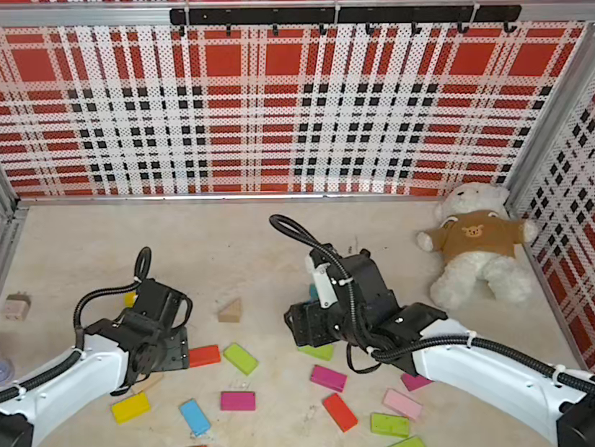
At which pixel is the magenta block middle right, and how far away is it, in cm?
(319, 374), 94.7 cm
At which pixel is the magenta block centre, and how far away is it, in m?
(228, 401), 0.919 m
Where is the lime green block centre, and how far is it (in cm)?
(234, 353), 97.4 cm
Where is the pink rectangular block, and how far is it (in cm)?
(396, 401), 91.6 cm
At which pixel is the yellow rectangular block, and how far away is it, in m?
(130, 406), 0.914 m
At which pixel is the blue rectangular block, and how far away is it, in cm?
(197, 419), 90.3 cm
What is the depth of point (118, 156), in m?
1.204
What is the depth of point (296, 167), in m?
1.251
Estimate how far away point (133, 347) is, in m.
0.637
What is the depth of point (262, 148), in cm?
119.4
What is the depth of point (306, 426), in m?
0.895
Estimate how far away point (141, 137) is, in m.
1.164
